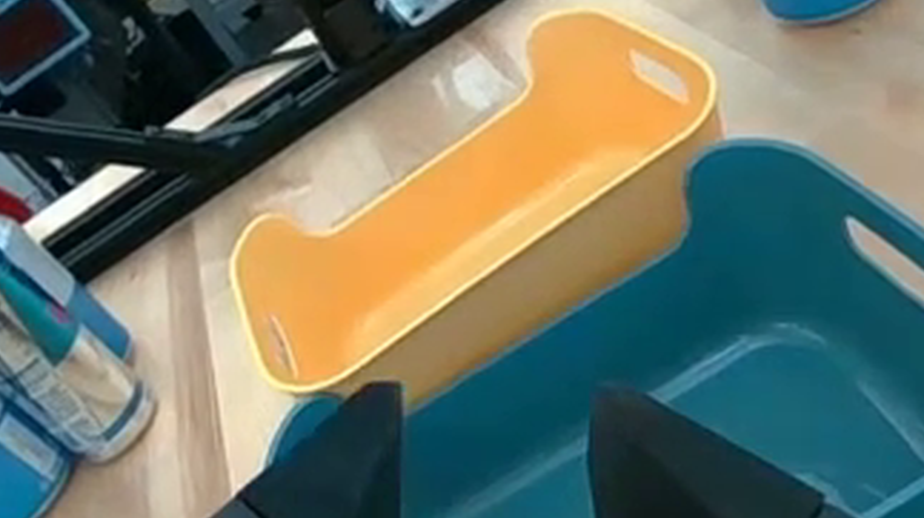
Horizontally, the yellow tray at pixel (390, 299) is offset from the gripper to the left.
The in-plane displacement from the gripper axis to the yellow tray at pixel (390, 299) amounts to 0.021 metres to the left and 0.133 metres down.
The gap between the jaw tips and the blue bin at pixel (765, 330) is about 0.255 metres.
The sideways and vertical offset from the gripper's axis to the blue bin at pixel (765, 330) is 0.118 metres to the right and 0.089 metres down.
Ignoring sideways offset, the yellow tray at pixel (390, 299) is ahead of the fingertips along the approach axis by 0.337 metres.
